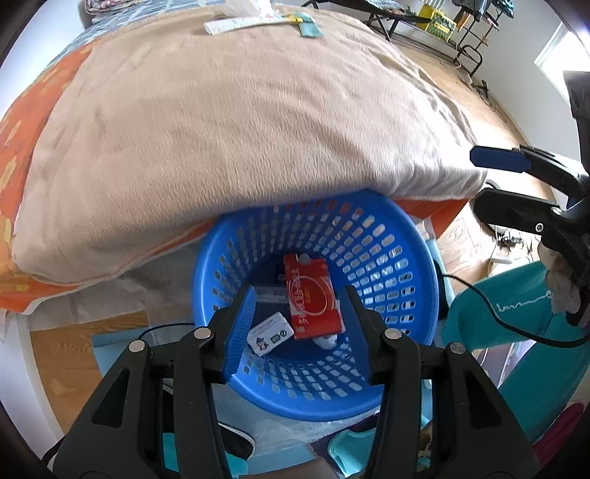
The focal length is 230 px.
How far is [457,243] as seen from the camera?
0.59 metres

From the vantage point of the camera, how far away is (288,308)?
0.40 meters

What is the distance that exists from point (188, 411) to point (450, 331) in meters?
0.44

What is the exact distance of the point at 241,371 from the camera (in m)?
0.18

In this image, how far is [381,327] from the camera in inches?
3.27

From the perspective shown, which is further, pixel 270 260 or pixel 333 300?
pixel 270 260

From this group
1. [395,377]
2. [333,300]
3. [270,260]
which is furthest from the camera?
[270,260]

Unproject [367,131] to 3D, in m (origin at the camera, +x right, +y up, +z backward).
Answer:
(0.071, 0.099, -0.200)

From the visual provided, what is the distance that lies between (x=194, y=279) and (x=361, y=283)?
0.28m

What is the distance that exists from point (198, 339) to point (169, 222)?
10.7 cm

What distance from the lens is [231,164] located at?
158 millimetres

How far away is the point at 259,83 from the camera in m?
0.19

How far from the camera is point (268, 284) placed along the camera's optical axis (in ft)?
1.37

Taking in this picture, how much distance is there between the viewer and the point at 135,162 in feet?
0.46

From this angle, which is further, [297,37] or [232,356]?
[297,37]

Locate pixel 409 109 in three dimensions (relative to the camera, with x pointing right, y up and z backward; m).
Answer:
(0.152, 0.165, -0.244)

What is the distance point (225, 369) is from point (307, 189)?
0.467 feet

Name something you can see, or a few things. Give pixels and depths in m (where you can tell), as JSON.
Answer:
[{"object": "small white card", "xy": [271, 333], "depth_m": 0.308}, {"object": "long white wrapper", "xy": [236, 26]}, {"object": "red packet", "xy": [313, 299], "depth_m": 0.356}, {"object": "blue plastic basket", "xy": [390, 254], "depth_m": 0.282}, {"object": "teal sleeve", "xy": [516, 306]}, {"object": "teal packet", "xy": [308, 27]}]
